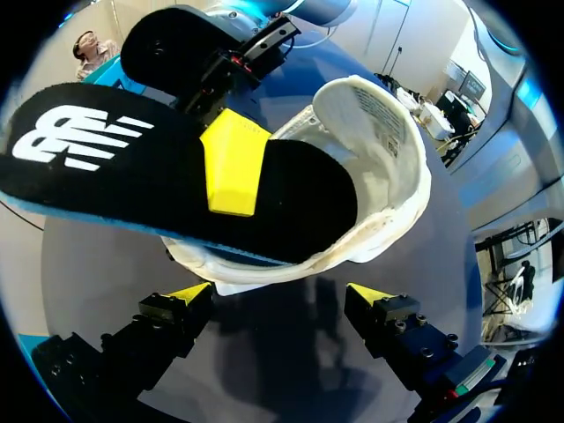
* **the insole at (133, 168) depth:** 1.7 in.
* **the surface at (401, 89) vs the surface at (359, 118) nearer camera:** The surface at (359, 118).
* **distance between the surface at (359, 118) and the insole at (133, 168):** 4.0 in.
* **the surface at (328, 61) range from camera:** 14.7 in.
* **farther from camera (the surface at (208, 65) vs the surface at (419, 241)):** The surface at (419, 241).
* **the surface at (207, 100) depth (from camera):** 3.3 in.
